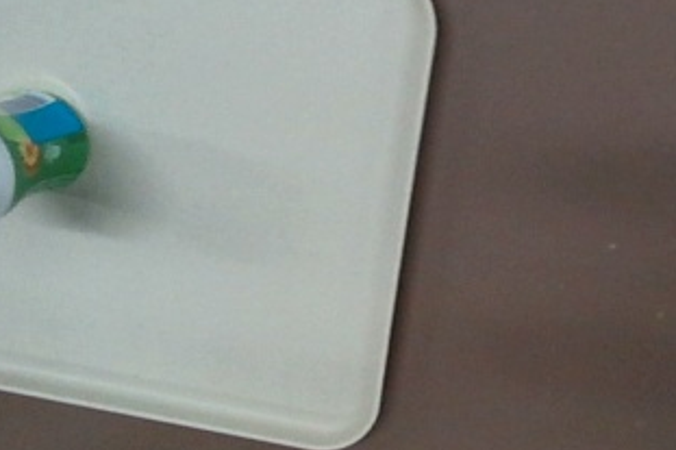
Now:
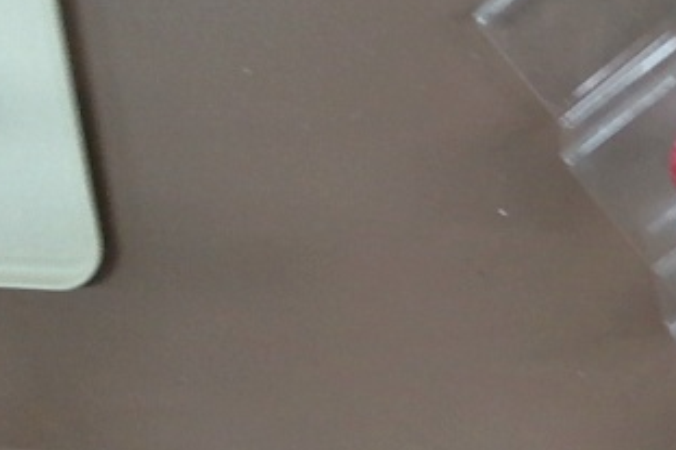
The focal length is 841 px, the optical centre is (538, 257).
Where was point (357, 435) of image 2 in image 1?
out of view
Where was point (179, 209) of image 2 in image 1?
[478, 380]
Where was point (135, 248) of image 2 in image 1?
[411, 413]
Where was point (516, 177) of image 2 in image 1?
out of view
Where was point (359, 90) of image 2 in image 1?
out of view
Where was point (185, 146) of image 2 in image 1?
[510, 314]
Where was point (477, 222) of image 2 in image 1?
out of view
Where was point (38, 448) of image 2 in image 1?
out of view
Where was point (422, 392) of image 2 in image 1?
out of view
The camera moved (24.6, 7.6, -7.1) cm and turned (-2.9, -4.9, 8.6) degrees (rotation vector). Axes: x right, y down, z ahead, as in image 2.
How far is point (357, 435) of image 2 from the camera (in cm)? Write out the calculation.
In image 1: out of view, so can't triangulate
Depth: about 59.4 cm
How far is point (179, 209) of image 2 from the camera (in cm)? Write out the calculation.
In image 1: (478, 380)
Lens distortion: small
Corrected for the turn = (478, 380) rotated by (2.9, 4.9, -8.6) degrees = (566, 339)
Shift in x = 566 - 179 = 387 px
Pixels from centre = 566 - 538 = 28 px
Depth = (focal length * move right - pixels from centre * move ahead) / shift = (841 * 24.6 - 28 * (-7.1)) / 387 = (20688.6 - (-198.8)) / 387 = 20887.4 / 387 = 54.0 cm
